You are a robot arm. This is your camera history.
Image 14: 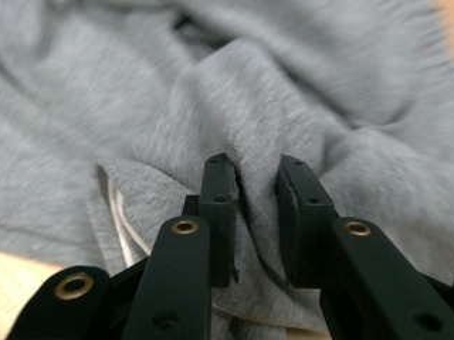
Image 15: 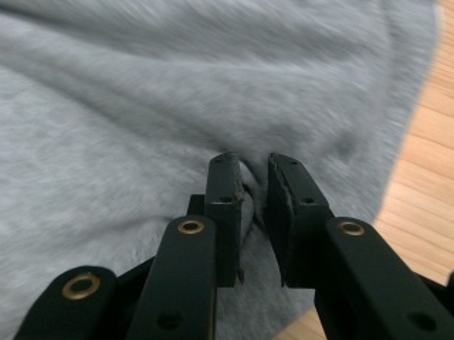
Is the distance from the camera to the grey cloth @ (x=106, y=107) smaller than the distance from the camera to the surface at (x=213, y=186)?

no

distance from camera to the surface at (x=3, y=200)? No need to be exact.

Maybe 9 cm.

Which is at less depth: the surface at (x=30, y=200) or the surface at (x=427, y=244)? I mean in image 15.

The surface at (x=30, y=200) is the nearer one.

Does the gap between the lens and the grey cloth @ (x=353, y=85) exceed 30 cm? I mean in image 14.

no

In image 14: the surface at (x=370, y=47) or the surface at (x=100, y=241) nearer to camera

The surface at (x=100, y=241) is closer to the camera.

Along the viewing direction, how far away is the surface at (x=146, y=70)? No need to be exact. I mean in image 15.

It's roughly 10 cm from the lens.

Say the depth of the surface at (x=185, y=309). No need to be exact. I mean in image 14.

Estimated at 5 cm.

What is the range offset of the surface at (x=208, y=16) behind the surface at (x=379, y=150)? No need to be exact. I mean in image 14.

The surface at (x=208, y=16) is 5 cm farther back.

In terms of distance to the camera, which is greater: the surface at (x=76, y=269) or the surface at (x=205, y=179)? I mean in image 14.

the surface at (x=205, y=179)

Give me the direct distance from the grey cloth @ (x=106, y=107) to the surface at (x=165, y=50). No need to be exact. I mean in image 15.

Approximately 3 cm.

